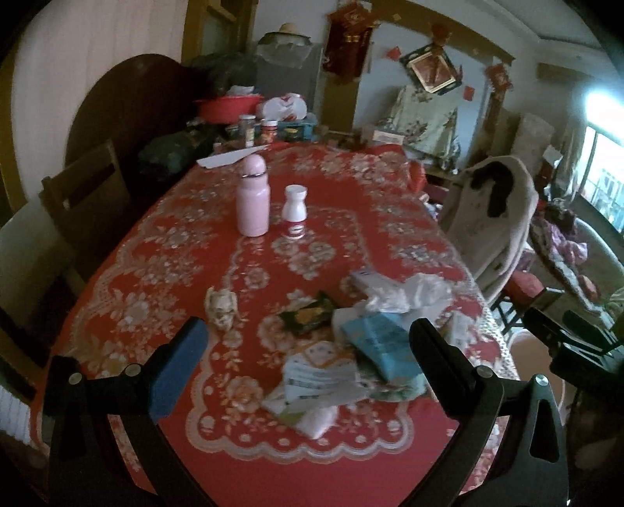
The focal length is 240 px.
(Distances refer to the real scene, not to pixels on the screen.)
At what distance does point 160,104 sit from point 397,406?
1.55m

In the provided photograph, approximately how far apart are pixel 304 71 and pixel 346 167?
1.39m

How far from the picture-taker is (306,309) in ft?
1.11

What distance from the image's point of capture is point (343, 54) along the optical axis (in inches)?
76.65

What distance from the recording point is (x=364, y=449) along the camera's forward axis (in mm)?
208

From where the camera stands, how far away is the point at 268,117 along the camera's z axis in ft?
3.85

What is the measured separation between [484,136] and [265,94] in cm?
301.4

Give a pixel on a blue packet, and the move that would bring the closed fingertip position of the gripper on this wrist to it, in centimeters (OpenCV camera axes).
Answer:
(376,337), offset (8.3, 6.5, 14.0)

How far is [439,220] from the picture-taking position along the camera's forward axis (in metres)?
1.19

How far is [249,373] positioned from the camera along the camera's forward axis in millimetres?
276

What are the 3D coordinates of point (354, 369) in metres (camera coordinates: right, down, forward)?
(0.051, 0.127, 0.244)

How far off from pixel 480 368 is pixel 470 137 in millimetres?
3662

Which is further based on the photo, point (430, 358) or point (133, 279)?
point (133, 279)

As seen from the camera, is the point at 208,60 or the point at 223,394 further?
the point at 208,60

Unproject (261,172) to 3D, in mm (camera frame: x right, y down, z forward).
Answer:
(-89, -155, 425)

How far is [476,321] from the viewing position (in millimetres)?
373

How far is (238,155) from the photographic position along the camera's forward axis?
0.87 meters

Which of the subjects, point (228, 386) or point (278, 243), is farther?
point (278, 243)

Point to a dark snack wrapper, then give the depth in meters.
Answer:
(308, 316), 0.332 meters
